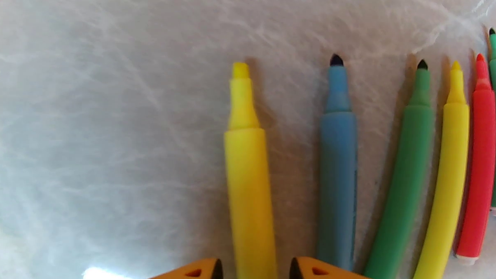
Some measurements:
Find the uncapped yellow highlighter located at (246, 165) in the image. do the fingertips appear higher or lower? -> lower
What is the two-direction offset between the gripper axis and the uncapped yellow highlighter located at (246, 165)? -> 0.3 centimeters left, 2.8 centimeters up
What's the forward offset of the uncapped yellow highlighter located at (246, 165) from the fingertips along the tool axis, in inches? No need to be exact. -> 1 inch
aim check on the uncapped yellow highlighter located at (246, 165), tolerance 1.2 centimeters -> nope
